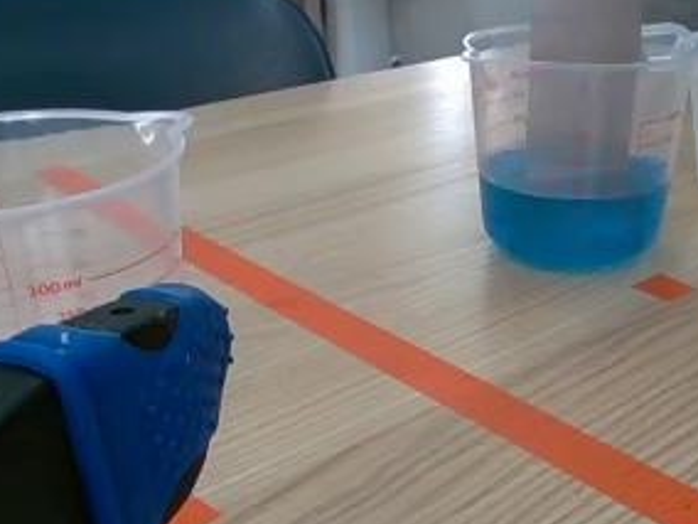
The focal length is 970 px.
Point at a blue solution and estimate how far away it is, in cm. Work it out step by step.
Position in the image: (598, 230)
Edge pixels: (483, 205), (663, 217)
Span in pixels = sqrt((663 - 483)^2 + (217 - 205)^2) = 180 px
Real span ≈ 7.4 cm
Distance = focal length * real span / span in pixels = 970 * 7.4 / 180 = 39.9 cm
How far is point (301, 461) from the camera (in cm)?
27.6
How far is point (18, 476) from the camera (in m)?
0.082
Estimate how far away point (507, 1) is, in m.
2.689
